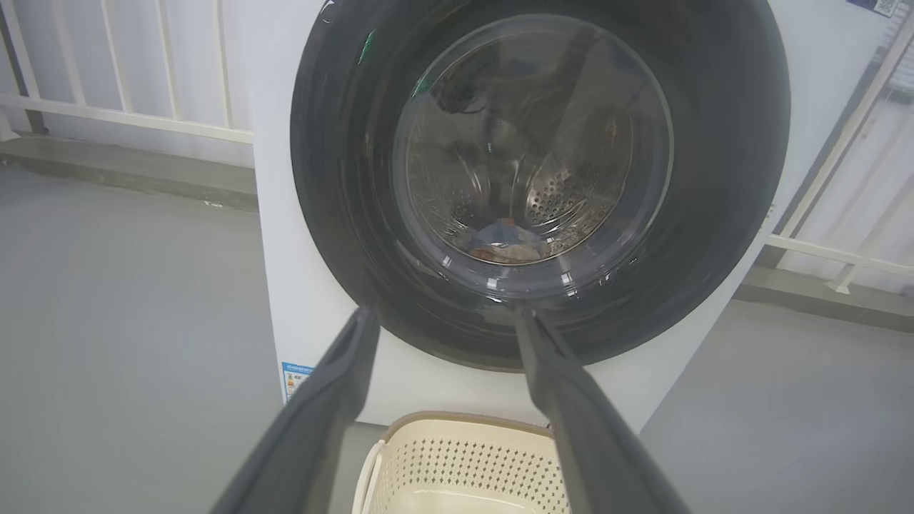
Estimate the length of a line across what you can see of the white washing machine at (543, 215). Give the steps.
True size ≈ 59.9 cm
Opposite edges: (260, 215), (779, 215)
Size in the image = 779 - 260 = 519 px
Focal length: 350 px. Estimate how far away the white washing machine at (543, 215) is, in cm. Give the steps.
Distance from the camera = focal length × true size / size in the image = 350 × 59.9 / 519 = 40.4 cm
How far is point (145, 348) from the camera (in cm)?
66.1
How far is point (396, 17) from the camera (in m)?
0.288
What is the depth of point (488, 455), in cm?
52.4
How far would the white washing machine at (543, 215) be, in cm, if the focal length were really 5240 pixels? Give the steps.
Distance from the camera = focal length × true size / size in the image = 5240 × 59.9 / 519 = 604.8 cm
